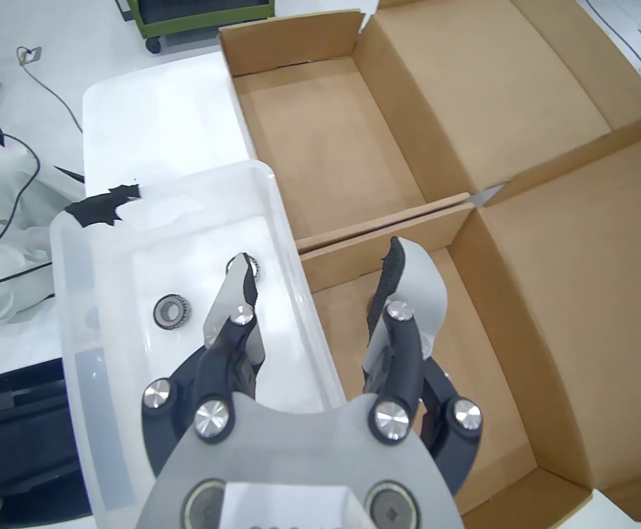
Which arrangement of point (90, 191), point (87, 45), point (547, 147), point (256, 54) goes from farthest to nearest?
point (87, 45)
point (256, 54)
point (90, 191)
point (547, 147)

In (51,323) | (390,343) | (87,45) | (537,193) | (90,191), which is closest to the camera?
(390,343)

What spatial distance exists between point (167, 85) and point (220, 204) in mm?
254

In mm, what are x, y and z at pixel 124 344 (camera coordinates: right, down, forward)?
(-209, 99, 259)

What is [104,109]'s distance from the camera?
33.5 cm

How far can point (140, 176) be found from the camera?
0.312 m

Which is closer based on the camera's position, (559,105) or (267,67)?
(559,105)

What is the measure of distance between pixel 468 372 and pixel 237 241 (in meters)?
0.314

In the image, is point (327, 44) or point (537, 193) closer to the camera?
point (537, 193)

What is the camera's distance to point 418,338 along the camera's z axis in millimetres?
77

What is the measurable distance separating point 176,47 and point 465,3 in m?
1.415

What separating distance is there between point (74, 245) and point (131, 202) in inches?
2.59

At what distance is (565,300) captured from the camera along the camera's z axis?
206mm

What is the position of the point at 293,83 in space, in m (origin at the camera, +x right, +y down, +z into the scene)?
(-0.030, -0.260, 0.354)

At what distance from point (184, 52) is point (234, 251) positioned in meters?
1.423

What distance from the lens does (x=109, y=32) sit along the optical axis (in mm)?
1151

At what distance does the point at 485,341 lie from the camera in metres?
0.275

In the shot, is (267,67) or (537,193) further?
(267,67)

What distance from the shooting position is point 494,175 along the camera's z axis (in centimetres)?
25.7

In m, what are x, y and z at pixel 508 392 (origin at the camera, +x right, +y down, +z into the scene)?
(0.230, 0.160, 0.262)

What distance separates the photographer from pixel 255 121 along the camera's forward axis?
13.20 inches

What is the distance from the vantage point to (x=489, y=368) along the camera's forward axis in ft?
0.881

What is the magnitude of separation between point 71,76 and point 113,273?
1519 mm
